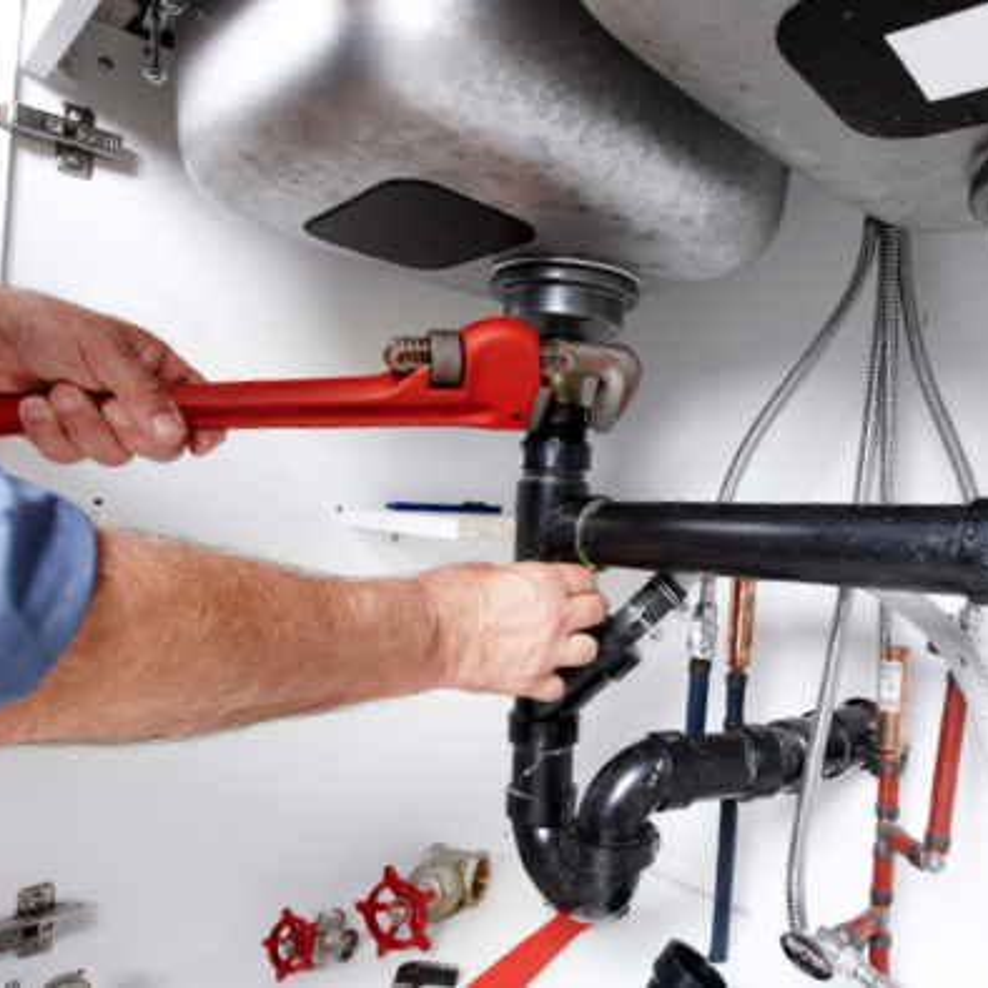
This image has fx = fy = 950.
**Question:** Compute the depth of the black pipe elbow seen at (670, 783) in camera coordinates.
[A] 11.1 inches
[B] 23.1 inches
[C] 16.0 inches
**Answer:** [B] 23.1 inches

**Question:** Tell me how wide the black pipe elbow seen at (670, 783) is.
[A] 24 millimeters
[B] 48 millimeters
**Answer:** [B] 48 millimeters

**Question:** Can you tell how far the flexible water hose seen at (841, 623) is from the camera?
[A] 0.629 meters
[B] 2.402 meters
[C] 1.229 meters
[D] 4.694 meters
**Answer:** [A] 0.629 meters

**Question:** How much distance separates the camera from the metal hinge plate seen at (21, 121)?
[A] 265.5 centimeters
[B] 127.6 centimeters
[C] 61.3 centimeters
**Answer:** [C] 61.3 centimeters

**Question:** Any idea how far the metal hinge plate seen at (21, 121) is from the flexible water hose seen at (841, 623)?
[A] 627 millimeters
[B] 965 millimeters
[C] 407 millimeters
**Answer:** [A] 627 millimeters

